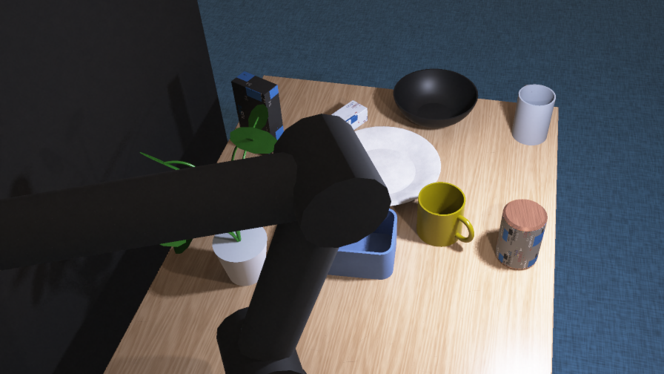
Are the camera and the mug seen at (442, 225) separated by more than 0.51 m? Write 1 for yes and 0 for no.
1
Are the camera and the bowl seen at (435, 97) separated by more than 2.4 m? Write 1 for yes and 0 for no.
0
Are the camera and the point at (456, 231) separated by more than 0.9 m? Write 1 for yes and 0 for no.
1
Are the camera and the can seen at (521, 233) separated by more than 2 m? Write 1 for yes and 0 for no.
0
Are the camera and the point at (164, 286) separated by more than 0.5 m? Write 1 for yes and 0 for no.
1
Are the camera and the point at (544, 372) separated by more than 2 m? Write 1 for yes and 0 for no.
0
Guess how far the point at (413, 235) is from the lens. In m, please. Leave out the unit.
1.25
how far away is the point at (516, 216) from the camera in this shot
In m, please. Leave out the unit.
1.13
